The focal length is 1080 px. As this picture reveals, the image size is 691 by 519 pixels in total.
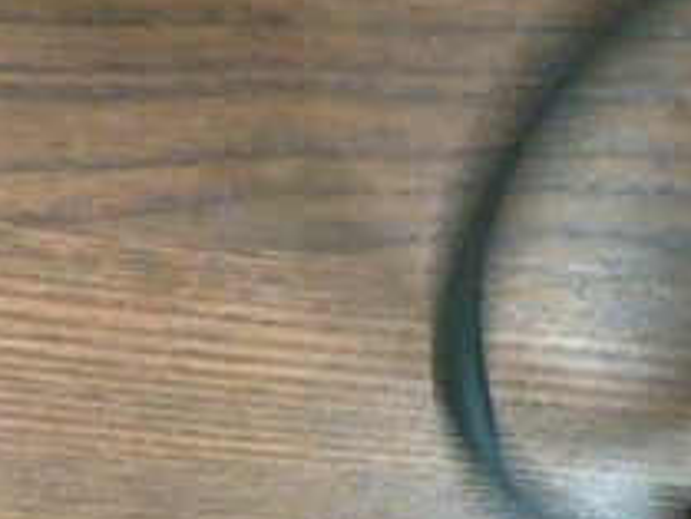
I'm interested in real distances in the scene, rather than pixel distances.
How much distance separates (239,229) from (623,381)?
6.0 cm

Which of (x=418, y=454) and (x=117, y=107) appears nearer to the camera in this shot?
(x=117, y=107)

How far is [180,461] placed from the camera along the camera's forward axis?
15.4cm

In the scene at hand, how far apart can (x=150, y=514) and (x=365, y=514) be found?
1.22 inches

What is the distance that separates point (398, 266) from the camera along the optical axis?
15.0cm

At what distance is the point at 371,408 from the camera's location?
0.156 meters

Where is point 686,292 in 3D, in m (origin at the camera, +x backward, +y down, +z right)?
(-0.157, 0.004, 0.049)

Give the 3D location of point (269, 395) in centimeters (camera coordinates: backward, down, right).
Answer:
(-15.3, 1.9, -1.1)

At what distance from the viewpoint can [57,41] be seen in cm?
13.5

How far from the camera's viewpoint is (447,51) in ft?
0.467

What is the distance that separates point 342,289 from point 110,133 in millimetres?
38

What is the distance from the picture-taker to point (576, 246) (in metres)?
0.153

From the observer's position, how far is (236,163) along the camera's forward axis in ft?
0.469

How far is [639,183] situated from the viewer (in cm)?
15.1

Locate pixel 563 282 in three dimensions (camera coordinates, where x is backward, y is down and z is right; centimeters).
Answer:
(-15.4, 0.3, 3.1)

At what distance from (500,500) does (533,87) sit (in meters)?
0.061

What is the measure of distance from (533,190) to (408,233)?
0.060 ft

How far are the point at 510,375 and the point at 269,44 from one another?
59 mm

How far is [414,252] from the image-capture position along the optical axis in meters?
0.150
